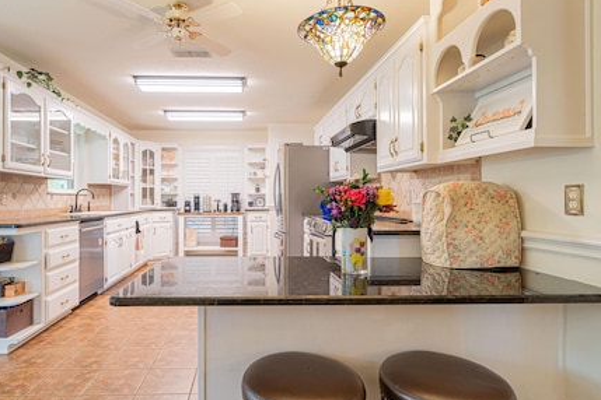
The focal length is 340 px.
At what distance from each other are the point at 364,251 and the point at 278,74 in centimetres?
267

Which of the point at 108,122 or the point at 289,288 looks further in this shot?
the point at 108,122

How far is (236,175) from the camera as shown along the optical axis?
6541 mm

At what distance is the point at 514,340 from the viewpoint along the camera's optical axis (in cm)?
159

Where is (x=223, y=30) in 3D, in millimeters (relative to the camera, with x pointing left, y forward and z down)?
(622, 2603, -1342)

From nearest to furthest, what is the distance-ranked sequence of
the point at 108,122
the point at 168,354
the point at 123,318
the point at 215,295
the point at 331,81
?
the point at 215,295, the point at 168,354, the point at 123,318, the point at 331,81, the point at 108,122

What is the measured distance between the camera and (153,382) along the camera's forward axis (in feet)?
6.90

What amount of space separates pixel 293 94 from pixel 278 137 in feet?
5.55

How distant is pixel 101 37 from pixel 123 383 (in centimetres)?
259

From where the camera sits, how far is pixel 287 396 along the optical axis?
3.47 ft

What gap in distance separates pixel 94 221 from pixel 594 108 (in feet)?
13.4

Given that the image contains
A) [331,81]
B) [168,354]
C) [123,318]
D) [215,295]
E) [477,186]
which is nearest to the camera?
[215,295]

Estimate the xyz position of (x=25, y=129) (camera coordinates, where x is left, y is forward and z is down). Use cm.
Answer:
(257, 291, -66)

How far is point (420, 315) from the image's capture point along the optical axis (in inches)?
59.4

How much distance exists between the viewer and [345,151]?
12.1 ft

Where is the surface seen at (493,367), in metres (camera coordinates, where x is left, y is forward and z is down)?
(-0.79, 1.56, 0.70)

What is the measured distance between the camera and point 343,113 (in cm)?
399

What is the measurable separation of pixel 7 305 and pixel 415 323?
285cm

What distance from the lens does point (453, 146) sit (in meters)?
2.11

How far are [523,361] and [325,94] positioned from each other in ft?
11.6

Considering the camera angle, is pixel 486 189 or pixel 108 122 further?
pixel 108 122

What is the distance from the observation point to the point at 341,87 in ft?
13.7
